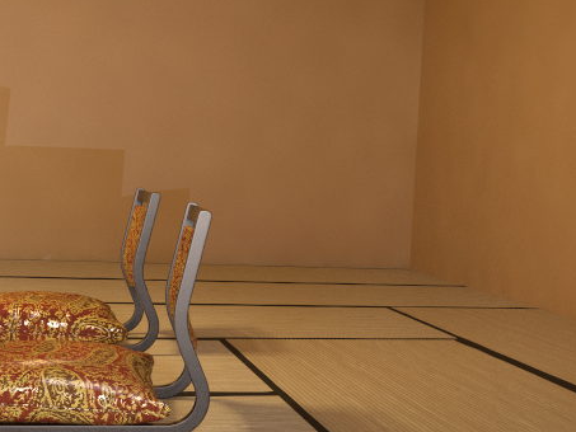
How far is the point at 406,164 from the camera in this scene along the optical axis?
7498 millimetres

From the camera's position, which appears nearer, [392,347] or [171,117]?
[392,347]

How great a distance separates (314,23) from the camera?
7.29 metres

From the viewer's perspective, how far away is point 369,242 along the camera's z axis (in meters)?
7.47

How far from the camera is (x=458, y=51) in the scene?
684 centimetres

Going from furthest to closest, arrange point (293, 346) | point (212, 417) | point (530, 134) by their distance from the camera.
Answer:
point (530, 134) > point (293, 346) > point (212, 417)

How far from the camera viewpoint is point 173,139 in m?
7.13

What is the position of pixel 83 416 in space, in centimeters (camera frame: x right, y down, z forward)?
(-47, 46, 269)

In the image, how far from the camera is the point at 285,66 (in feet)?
23.8

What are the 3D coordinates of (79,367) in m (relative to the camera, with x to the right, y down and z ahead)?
(-0.49, 0.36, 2.76)

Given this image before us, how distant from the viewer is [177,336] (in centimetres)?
273

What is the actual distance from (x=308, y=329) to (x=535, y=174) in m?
1.78

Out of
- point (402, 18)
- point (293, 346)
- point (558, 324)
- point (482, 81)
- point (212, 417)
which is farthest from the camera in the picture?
point (402, 18)

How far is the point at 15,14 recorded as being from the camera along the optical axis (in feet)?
22.5

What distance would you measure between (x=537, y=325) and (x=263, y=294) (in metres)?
1.45

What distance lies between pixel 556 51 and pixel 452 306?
1.39 m

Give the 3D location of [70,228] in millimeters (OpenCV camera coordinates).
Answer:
(-1311, 69, 7019)

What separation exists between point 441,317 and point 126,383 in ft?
8.73

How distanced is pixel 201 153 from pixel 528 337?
310 centimetres

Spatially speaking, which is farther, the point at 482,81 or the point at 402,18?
the point at 402,18

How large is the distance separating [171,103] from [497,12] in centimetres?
214

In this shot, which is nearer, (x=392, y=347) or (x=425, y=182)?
(x=392, y=347)

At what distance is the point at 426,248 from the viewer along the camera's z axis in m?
7.25
